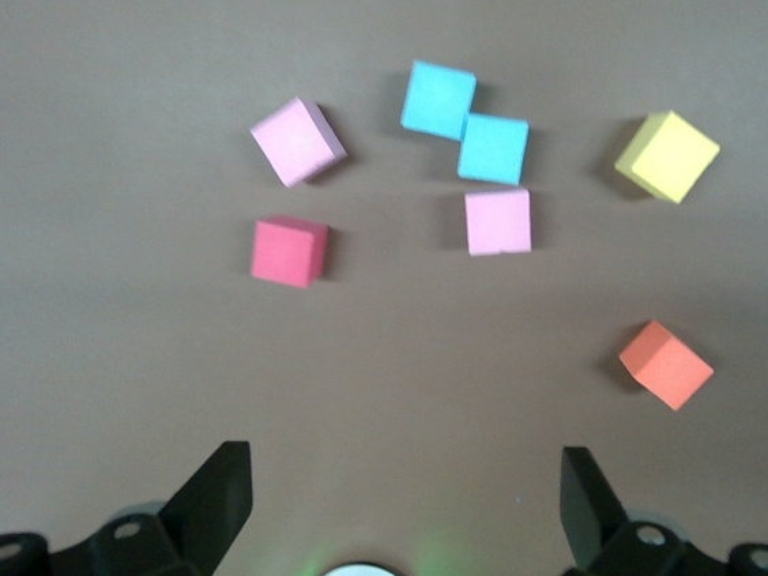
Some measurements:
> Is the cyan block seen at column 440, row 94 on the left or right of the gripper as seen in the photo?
right
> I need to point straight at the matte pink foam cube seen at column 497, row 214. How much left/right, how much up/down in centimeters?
right 6.7 and up 8.9
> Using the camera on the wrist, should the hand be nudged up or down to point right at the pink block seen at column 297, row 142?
up
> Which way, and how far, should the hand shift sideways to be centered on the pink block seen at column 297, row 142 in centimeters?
left 13.0
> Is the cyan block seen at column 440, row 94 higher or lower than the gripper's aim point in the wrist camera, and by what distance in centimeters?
up 20.2
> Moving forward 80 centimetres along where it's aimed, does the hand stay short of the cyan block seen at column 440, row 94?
No.
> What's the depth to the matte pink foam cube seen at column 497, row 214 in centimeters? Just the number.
52.5
